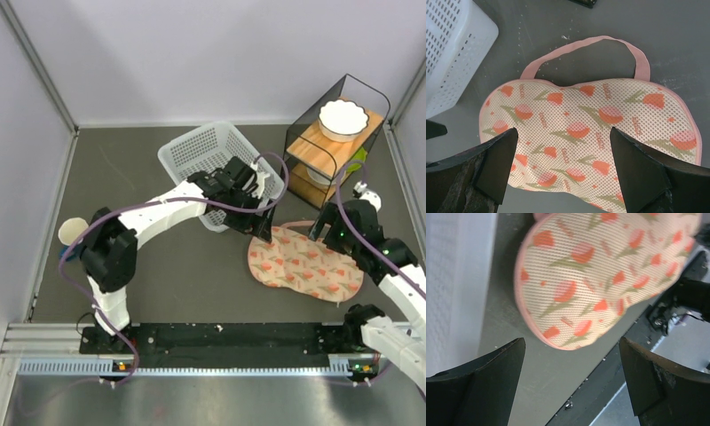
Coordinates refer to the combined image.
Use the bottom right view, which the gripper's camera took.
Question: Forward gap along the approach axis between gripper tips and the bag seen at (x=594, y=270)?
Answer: 92 mm

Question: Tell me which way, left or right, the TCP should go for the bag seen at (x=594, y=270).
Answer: Right

